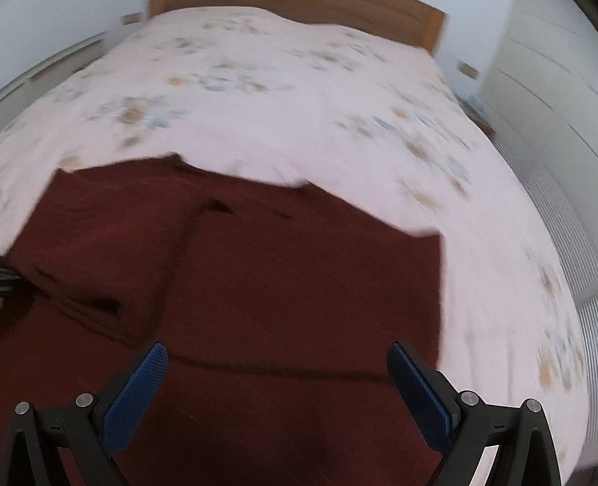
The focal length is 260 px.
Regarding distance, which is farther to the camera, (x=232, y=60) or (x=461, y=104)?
(x=461, y=104)

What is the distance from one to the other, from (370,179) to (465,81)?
6.096 ft

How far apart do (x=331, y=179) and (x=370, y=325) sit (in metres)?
0.20

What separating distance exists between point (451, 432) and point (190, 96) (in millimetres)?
602

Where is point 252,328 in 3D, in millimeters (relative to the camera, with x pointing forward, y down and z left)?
(206, 70, 38)

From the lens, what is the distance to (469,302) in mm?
272

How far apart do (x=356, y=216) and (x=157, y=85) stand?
56.7 cm

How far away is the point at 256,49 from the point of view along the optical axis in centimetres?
74.2

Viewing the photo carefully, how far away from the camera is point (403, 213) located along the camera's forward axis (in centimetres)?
33.3

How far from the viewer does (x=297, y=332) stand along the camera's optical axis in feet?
0.69

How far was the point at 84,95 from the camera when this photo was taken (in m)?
0.45

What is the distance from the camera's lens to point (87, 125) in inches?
14.07

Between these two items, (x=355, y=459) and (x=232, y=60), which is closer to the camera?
(x=355, y=459)

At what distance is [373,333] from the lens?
215 mm

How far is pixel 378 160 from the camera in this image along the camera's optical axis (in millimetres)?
399

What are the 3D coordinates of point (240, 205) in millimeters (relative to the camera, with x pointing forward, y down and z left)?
(278, -41, 62)

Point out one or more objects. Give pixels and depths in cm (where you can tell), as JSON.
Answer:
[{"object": "sweater", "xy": [293, 297], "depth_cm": 22.8}, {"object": "wooden headboard", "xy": [293, 4]}]

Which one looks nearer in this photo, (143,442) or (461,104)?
(143,442)
